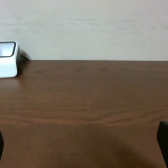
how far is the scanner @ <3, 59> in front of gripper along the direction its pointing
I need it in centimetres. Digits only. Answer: 37.1
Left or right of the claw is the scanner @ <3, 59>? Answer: left
